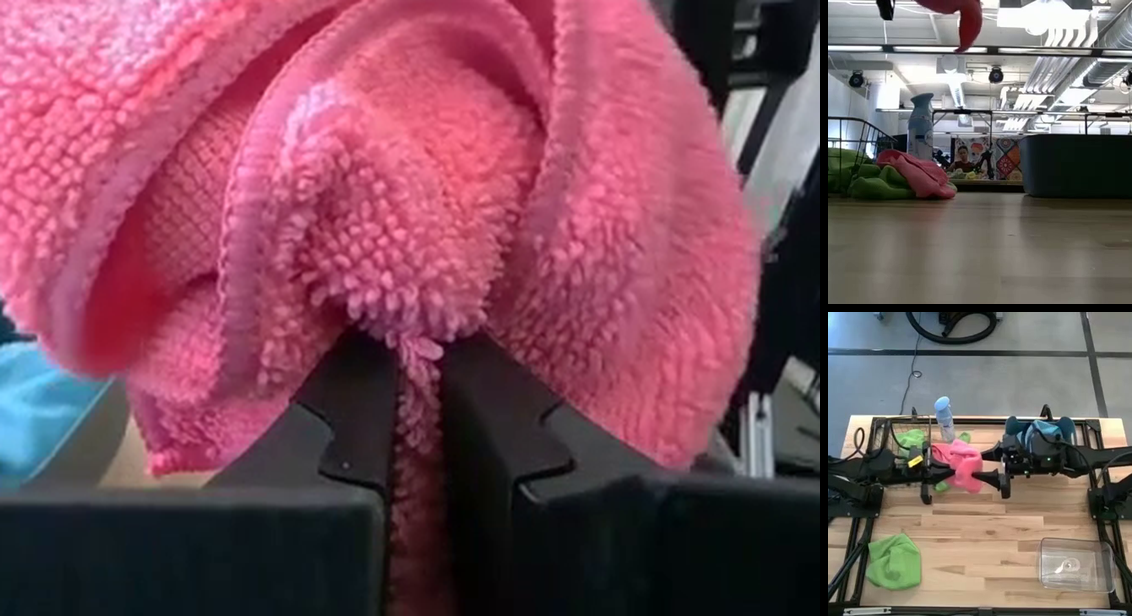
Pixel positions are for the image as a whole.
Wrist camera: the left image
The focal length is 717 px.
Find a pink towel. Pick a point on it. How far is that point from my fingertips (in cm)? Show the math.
Where the fingertips would meet: pixel (408, 350), depth ≈ 11.0 cm
Pink towel: pixel (402, 319), depth ≈ 9.0 cm
Forward = object depth − fingertip depth = 9.0 − 11.0 = -2.0 cm
Right of the fingertips ≈ -0.3 cm
Down from the fingertips ≈ -0.7 cm
Straight-line distance = √(forward² + right² + down²) = √((-2.0)² + (-0.3)² + (-0.7)²) = 2.1 cm
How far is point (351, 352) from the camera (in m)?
0.088
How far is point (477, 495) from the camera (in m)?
0.071
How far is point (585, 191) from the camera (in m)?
0.099
